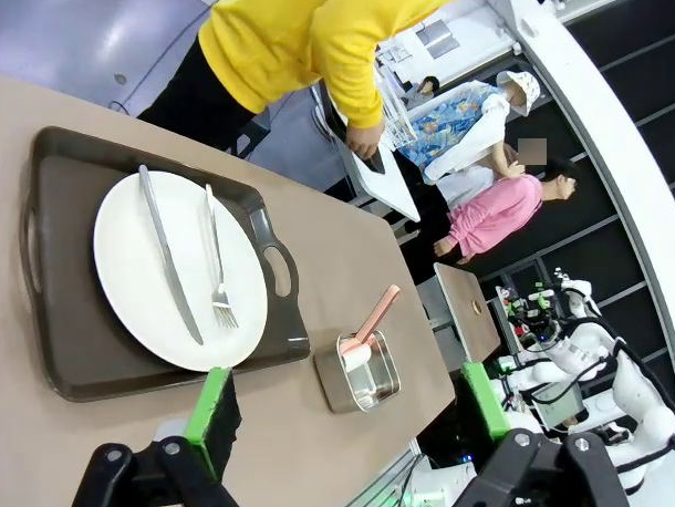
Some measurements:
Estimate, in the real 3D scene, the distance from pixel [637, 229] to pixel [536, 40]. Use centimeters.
I get 204.4 centimeters.
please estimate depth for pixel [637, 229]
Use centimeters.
The depth is 285.1 centimeters.
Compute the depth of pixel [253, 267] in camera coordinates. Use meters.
That's 0.560 meters.
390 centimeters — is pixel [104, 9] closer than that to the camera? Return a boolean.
True
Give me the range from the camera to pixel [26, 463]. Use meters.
It's about 0.218 meters away.
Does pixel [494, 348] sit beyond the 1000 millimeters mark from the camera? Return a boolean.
True
